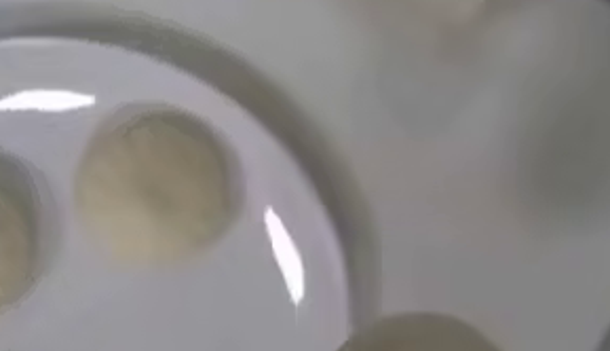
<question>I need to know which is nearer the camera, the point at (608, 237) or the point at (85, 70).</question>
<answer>the point at (85, 70)</answer>
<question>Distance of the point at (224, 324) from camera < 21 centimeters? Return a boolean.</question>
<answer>false</answer>
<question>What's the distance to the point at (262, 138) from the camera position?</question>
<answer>39.7 centimeters</answer>
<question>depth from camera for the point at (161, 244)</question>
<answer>40.6 centimeters</answer>
